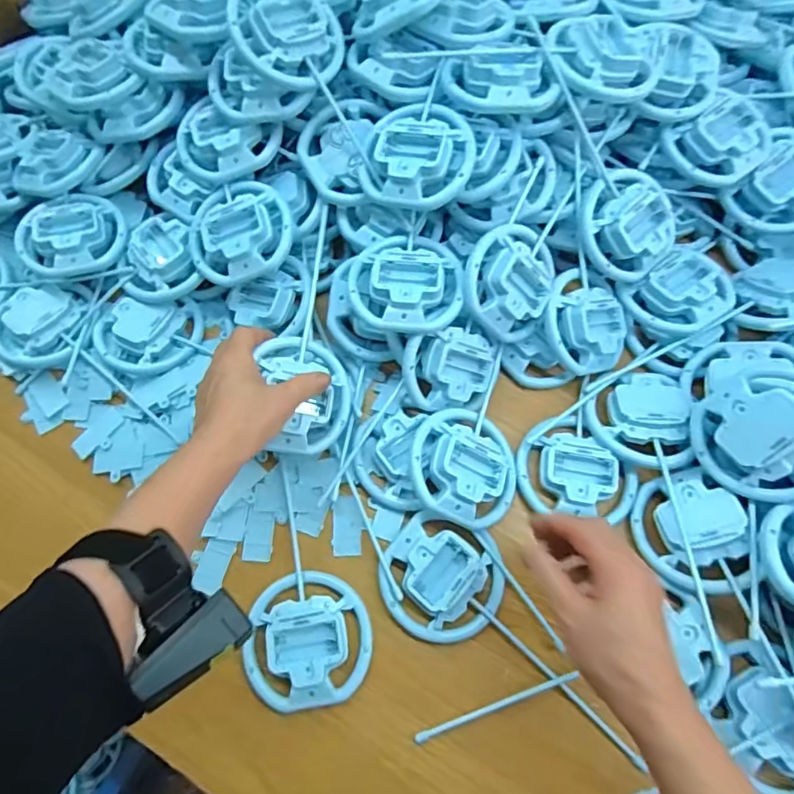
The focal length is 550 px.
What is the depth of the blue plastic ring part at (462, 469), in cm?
47.5
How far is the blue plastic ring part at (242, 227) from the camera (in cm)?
52.8
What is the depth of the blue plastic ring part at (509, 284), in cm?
49.2
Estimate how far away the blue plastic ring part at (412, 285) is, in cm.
48.9
